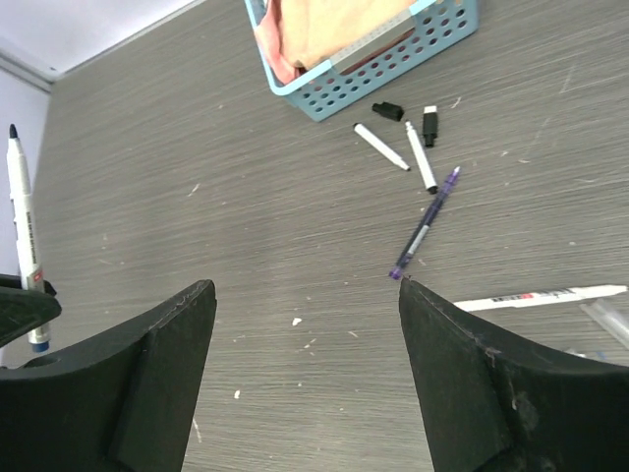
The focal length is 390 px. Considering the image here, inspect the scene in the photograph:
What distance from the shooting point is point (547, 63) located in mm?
344

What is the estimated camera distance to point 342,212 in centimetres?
40.8

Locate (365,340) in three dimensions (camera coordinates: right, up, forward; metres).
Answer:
(0.053, -0.095, 0.366)

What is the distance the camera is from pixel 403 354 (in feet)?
1.138

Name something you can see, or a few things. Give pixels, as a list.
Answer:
- blue mesh basket (393, 59)

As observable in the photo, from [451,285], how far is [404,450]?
14.8cm

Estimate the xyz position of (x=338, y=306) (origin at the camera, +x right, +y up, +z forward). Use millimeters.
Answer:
(29, -66, 387)

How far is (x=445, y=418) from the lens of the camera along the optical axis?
0.099 metres

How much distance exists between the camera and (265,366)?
1.344 feet

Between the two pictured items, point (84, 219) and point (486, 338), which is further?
point (84, 219)

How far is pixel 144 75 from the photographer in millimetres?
644

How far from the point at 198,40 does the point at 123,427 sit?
64.0 cm

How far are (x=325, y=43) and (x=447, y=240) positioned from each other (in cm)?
22.5

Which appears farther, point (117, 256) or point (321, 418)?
point (117, 256)

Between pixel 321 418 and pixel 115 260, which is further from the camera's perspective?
pixel 115 260

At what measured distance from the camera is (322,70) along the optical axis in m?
0.359

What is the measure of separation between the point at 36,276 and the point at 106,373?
0.189m

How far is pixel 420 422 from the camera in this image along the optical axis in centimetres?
32.7
